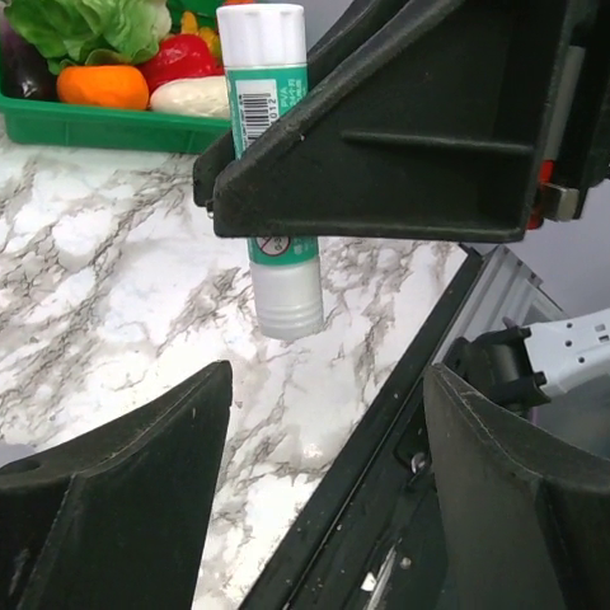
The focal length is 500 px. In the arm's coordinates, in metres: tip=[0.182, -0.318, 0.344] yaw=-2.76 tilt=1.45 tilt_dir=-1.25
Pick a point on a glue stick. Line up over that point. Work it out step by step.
Glue stick: at (267, 95)
Spot straight below the gripper: (155, 530)
Error right in the image ≈ -0.041 m (as if seen from straight overhead; perspective puts the point's pixel right of the landing spot)
Error up in the image ≈ 0.038 m
Image right, in the arm's axes = (cos(yaw), sin(yaw)) = (cos(-2.76), sin(-2.76)) = (-0.928, -0.372)
Image up, in the arm's axes = (-sin(yaw), cos(yaw)) = (0.372, -0.928)
Move = error right × image right + error up × image up = -0.041 × (-0.928, -0.372) + 0.038 × (0.372, -0.928) = (0.052, -0.020) m
New position = tip + move = (0.182, -0.318) + (0.052, -0.020) = (0.234, -0.338) m
Distance to move = √(0.052² + (-0.020)²) = 0.056 m
Already lined up (within 0.02 m)? 0.056 ≥ 0.02, so no
